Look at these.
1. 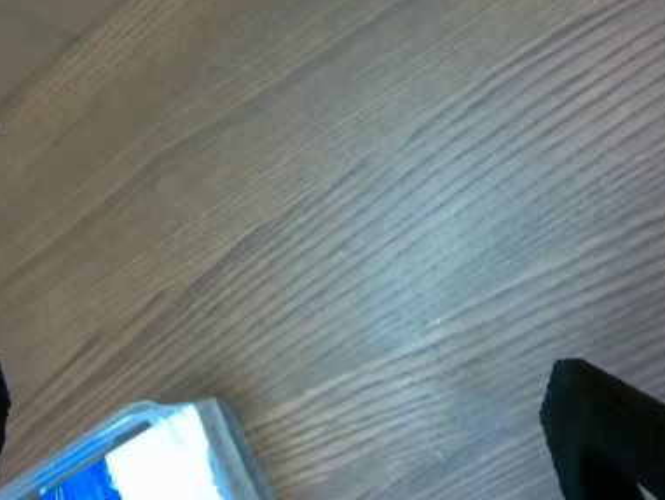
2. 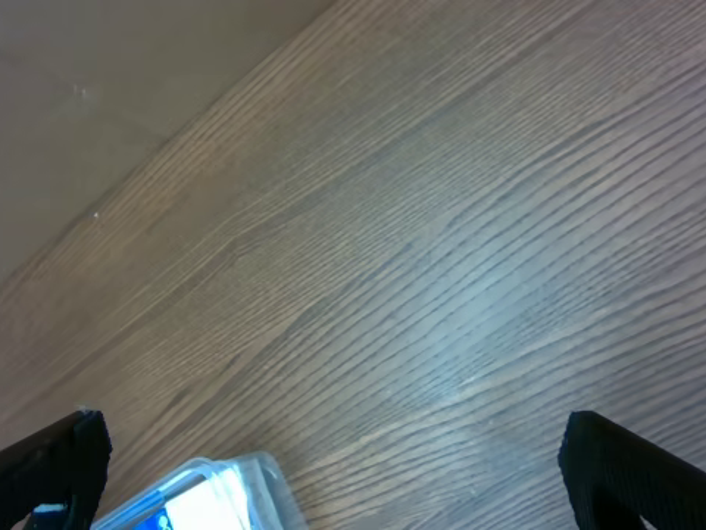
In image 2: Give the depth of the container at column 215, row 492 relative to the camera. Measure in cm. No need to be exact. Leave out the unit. 39
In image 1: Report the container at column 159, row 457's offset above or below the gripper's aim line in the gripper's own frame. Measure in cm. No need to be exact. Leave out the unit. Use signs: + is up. -26
